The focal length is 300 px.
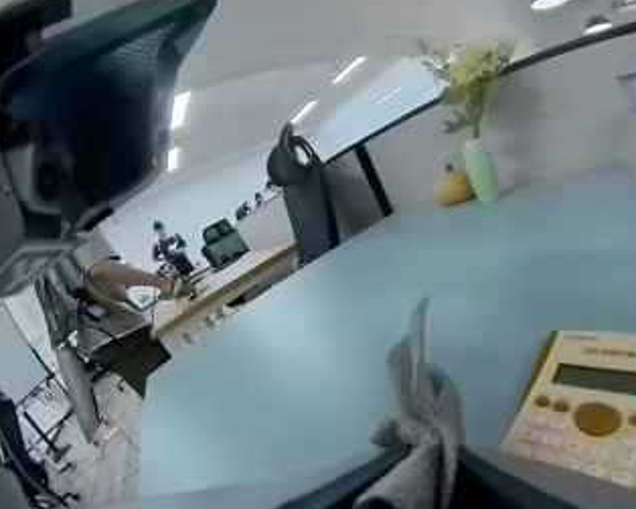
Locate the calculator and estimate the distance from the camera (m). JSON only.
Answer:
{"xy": [602, 408], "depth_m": 0.078}

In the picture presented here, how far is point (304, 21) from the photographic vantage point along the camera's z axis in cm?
255.9

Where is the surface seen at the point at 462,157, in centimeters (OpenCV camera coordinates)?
(32.3, -23.9, 65.2)

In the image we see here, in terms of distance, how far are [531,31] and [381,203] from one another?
19.374ft

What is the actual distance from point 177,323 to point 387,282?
1112 mm

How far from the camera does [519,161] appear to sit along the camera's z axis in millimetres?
541

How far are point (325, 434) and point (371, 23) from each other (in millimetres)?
3664

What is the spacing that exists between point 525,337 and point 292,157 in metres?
0.926

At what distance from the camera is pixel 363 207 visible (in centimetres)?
107.2

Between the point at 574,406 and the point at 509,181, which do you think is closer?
the point at 574,406

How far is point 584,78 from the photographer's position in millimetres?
364

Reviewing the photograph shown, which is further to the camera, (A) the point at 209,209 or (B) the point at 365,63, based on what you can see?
(A) the point at 209,209

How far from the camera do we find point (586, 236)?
0.766 feet

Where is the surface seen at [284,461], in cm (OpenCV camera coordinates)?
(-3.1, 13.7, 19.1)

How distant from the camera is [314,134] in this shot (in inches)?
256.88

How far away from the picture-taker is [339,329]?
0.339 meters

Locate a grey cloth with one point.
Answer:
(428, 412)

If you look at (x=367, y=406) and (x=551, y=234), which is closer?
(x=367, y=406)

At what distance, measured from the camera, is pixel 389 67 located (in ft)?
15.853
